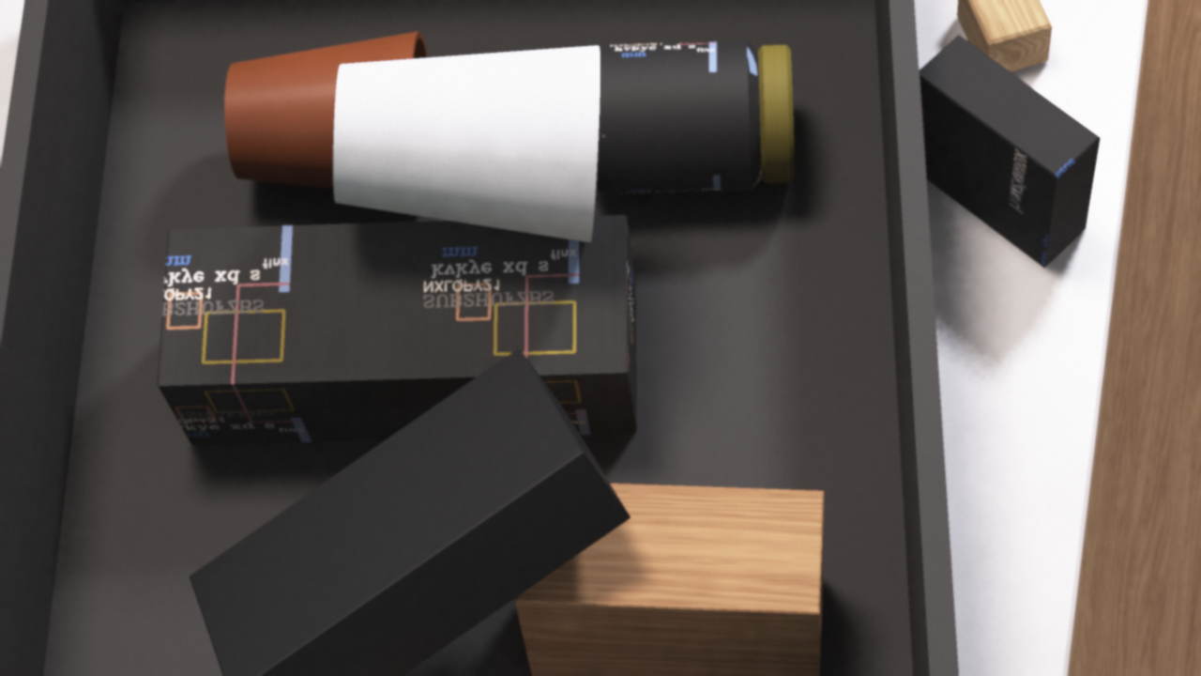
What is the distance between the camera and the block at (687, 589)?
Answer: 1073 millimetres
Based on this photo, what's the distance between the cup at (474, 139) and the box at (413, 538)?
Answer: 176 millimetres
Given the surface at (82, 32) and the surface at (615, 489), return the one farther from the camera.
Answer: the surface at (82, 32)
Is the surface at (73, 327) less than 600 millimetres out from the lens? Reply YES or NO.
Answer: NO
